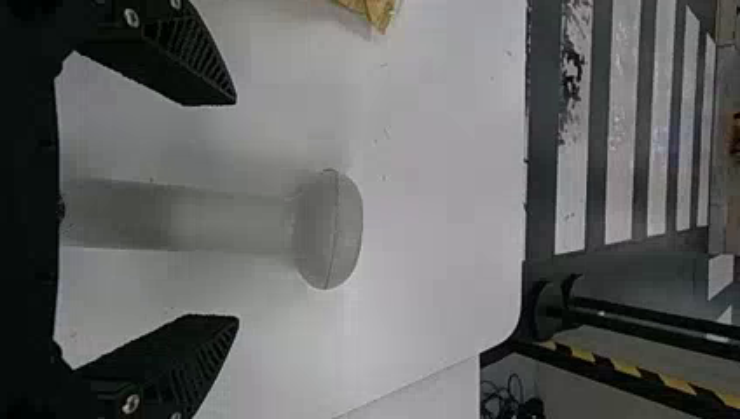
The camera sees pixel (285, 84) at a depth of 24.6 cm.
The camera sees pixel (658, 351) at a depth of 190.0 cm.
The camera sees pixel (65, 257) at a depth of 17.7 cm.
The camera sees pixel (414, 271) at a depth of 33.0 cm.
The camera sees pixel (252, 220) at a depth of 17.6 cm.
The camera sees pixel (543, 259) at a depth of 203.9 cm.
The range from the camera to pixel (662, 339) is 161.4 cm.
